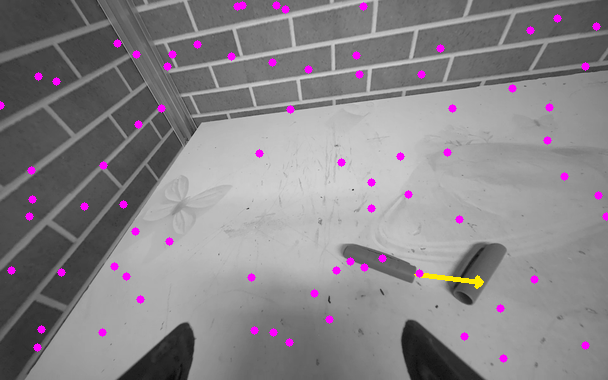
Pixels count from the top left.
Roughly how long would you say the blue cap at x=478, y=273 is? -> 2.3 inches.
